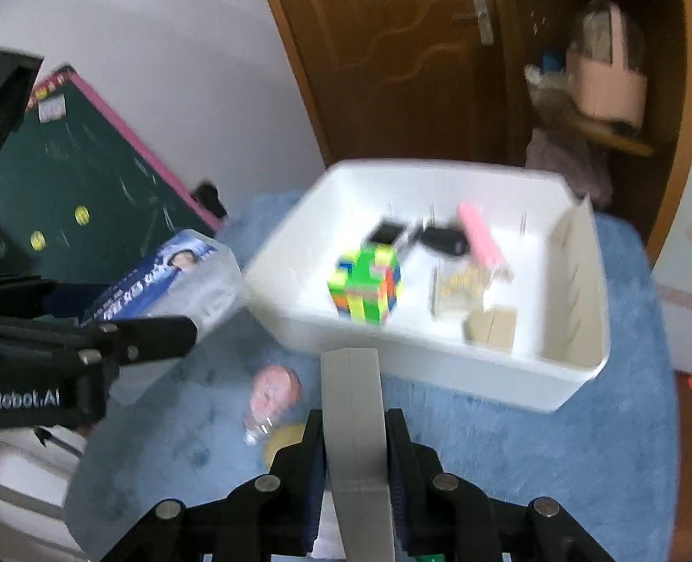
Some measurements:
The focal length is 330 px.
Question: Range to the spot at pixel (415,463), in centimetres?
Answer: Approximately 7.6 cm.

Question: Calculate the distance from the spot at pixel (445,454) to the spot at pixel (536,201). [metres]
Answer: Approximately 0.280 m.

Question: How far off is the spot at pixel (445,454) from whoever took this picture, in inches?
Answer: Approximately 8.6 in.

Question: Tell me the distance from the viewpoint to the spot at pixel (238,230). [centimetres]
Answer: Approximately 52.7 cm.

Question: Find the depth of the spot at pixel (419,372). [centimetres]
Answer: Approximately 24.4 cm.

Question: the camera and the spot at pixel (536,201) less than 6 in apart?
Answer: No.

